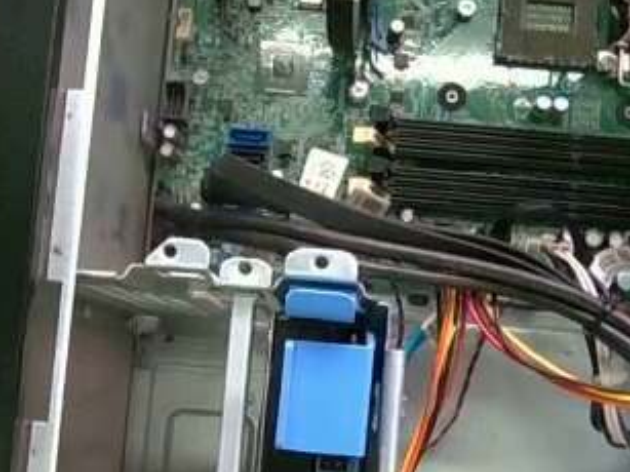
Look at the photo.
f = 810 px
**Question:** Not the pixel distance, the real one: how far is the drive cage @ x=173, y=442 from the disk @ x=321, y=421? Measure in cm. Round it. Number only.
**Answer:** 17

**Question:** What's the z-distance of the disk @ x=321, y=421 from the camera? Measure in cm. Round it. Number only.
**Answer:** 19

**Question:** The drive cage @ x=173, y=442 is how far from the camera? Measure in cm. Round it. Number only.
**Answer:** 34

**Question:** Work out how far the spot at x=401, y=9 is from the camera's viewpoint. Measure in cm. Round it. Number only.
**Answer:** 35

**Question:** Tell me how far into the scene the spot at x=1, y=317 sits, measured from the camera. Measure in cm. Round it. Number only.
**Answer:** 18

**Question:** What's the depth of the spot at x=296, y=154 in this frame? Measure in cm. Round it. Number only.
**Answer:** 34

